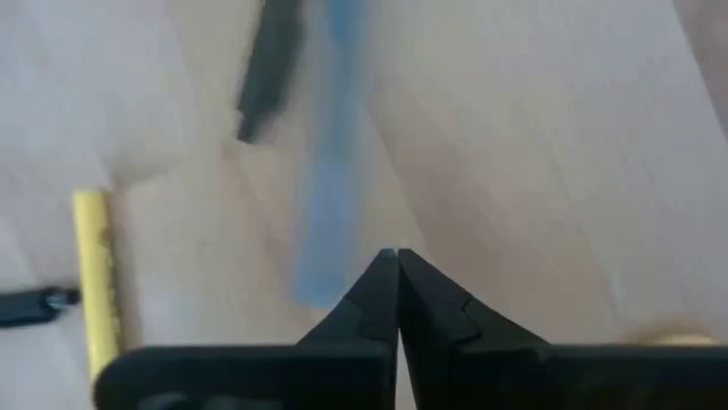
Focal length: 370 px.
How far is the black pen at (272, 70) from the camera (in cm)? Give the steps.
Actual size ≈ 1.5 cm
Edge pixels: (248, 64), (292, 76)
Size in pixels = √((292 − 248)² + (76 − 64)²) = 46 px
Depth = focal length × actual size ÷ size in pixels = 370 × 1.5 ÷ 46 = 12.1 cm
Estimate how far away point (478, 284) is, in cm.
11.9
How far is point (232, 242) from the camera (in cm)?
12.8
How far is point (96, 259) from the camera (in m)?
0.127
